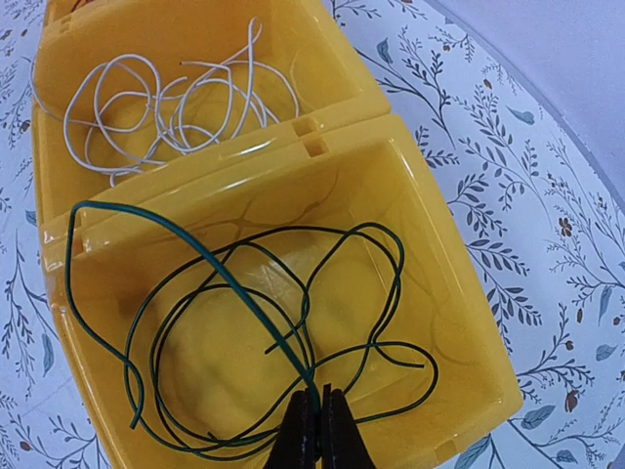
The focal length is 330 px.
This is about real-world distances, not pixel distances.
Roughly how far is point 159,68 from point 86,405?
7.38 inches

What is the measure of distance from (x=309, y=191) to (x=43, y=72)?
0.162 metres

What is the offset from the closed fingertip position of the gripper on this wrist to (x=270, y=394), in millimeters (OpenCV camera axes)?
(-23, 31, 64)

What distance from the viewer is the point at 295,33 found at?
0.145m

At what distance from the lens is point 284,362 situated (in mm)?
161

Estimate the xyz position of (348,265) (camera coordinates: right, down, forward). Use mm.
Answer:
(18, 17, 175)

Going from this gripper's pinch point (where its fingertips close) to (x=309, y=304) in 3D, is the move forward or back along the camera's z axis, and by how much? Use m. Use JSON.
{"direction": "forward", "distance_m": 0.075}

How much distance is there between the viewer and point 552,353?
17.4 cm

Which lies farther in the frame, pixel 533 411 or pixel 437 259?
pixel 533 411

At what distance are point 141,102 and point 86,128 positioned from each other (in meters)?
0.042

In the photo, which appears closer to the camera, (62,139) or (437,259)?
(437,259)

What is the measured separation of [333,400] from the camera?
0.083m

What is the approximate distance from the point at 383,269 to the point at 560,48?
9.74 inches

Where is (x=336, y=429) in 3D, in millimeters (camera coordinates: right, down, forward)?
(5, 47, 70)

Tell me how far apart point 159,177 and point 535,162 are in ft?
0.795

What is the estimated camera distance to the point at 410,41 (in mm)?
223

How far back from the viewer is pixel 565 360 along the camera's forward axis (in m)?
0.174

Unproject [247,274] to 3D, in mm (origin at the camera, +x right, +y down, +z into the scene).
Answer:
(-35, 22, 170)

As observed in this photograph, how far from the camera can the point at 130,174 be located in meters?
0.178

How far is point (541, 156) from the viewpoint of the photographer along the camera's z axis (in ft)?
0.684

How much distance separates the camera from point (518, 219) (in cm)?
19.4

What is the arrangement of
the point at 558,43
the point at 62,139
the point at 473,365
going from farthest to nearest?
the point at 558,43, the point at 62,139, the point at 473,365

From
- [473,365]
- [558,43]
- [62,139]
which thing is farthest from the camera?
[558,43]

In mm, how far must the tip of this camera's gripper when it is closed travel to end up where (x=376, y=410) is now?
65

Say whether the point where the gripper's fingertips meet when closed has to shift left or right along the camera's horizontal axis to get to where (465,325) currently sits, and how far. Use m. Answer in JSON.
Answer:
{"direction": "right", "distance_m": 0.050}

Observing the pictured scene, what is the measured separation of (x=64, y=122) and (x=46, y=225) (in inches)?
3.59

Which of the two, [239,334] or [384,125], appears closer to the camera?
[384,125]
